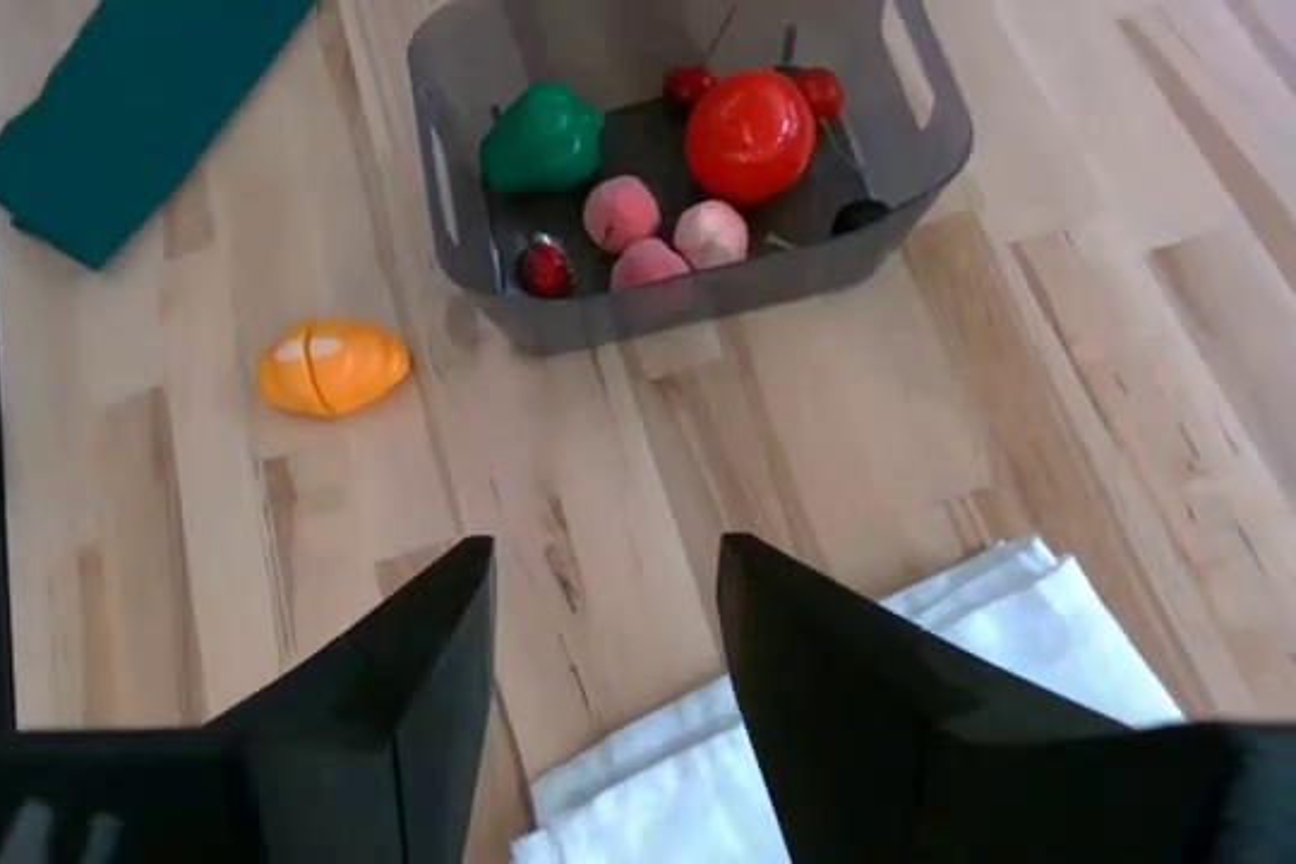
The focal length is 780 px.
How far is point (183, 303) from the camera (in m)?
0.401
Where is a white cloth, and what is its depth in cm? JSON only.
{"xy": [654, 800], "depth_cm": 28.8}
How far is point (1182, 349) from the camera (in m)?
0.316
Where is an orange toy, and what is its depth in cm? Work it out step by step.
Location: (339, 361)
Endpoints: (258, 368), (409, 368)
Span in the image = 409 - 258 = 151 px
Real span ≈ 6.8 cm
Depth = focal length · real span / span in the image = 780 · 6.8 / 151 = 35.1 cm
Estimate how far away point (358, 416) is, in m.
0.367
